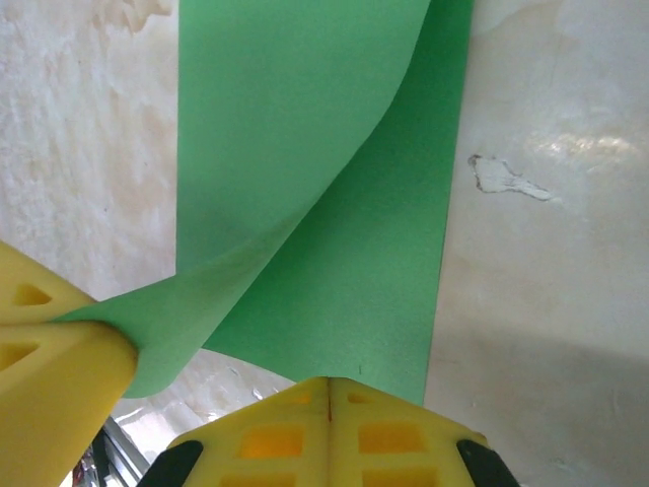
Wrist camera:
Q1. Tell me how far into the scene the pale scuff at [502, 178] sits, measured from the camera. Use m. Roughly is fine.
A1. around 0.08 m

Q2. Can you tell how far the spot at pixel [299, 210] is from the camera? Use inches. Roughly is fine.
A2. around 5 in

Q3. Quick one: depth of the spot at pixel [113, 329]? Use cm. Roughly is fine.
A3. around 7 cm

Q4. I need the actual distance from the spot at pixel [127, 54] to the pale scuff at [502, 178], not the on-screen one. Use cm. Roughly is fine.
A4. around 18 cm

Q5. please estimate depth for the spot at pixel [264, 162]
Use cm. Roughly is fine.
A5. around 13 cm

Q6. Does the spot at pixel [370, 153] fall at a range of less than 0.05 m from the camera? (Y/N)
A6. N

